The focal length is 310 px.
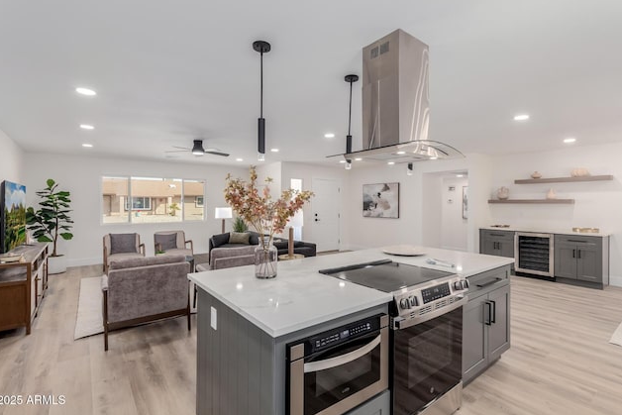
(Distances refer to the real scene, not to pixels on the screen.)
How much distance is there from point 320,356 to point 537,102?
3.45m

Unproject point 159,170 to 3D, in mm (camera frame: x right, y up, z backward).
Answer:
(-3770, 912, -7672)

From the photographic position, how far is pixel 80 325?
3502 mm

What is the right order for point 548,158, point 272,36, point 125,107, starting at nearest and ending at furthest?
point 272,36 < point 125,107 < point 548,158

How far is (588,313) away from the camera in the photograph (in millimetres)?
3904

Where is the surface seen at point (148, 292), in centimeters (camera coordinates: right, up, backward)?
(-167, -87, -315)

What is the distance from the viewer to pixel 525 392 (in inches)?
92.1

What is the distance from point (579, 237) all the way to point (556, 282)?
2.91 feet

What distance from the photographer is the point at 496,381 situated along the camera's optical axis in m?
2.49

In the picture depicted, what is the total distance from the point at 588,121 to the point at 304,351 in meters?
4.71

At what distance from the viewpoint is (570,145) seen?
5.42 meters

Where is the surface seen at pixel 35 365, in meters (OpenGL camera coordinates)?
(-2.37, -1.36, -2.64)

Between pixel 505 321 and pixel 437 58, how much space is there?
7.61 ft

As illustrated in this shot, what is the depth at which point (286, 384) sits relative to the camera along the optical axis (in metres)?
1.27

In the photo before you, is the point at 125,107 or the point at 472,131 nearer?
the point at 125,107

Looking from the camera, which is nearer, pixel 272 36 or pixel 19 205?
pixel 272 36

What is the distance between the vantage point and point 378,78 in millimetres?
2137

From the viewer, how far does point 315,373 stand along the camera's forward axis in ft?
4.40

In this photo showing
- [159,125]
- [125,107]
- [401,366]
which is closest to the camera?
[401,366]

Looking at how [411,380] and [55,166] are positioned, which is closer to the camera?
[411,380]

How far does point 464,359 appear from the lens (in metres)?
2.26

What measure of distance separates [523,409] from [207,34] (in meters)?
3.32

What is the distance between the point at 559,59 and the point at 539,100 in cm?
98
